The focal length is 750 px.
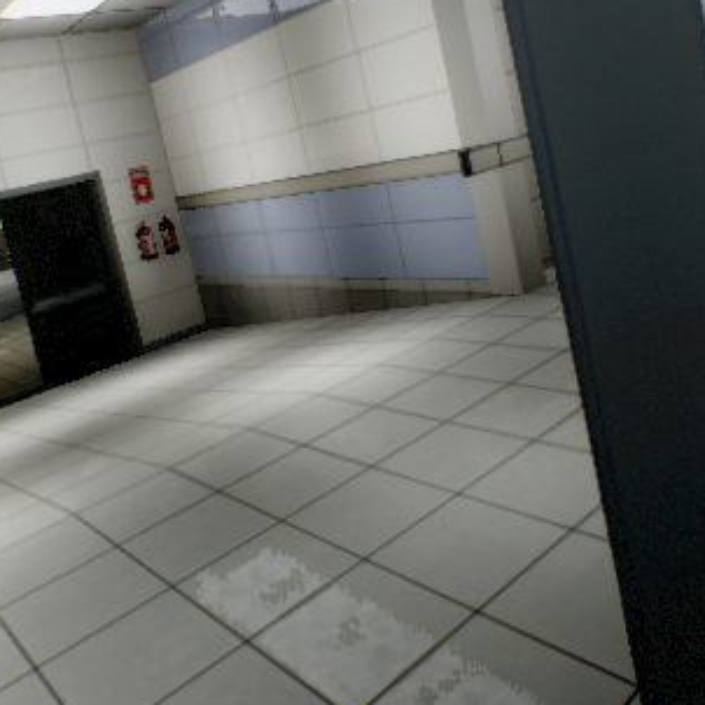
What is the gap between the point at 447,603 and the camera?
2473 mm

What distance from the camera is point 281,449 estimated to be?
12.6 ft

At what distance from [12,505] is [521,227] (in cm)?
384

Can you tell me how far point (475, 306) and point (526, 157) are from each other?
3.90ft

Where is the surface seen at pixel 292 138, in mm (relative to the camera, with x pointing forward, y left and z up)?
(7035, 586, 2102)

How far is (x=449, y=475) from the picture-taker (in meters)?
3.24

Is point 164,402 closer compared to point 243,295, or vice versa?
point 164,402

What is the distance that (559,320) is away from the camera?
4.87 m

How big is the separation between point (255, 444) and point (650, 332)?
10.7 feet

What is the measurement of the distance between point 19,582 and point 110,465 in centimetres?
122

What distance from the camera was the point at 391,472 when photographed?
3368 mm

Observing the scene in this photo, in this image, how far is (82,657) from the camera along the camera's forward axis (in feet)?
8.49

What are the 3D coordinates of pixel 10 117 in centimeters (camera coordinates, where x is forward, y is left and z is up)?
(772, 380, 259)

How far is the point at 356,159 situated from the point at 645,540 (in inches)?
230

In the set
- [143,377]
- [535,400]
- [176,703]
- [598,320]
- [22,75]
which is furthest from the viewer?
[22,75]

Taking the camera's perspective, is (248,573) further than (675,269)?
Yes

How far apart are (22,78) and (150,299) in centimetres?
299

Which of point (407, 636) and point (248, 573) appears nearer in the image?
point (407, 636)

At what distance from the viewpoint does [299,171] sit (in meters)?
7.13

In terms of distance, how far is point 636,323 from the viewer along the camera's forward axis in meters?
0.88

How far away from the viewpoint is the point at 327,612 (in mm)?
2548

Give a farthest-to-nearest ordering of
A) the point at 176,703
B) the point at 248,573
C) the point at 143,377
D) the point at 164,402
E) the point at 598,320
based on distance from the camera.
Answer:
the point at 143,377 → the point at 164,402 → the point at 248,573 → the point at 176,703 → the point at 598,320

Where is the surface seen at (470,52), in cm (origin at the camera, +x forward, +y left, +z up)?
(515, -85, 217)
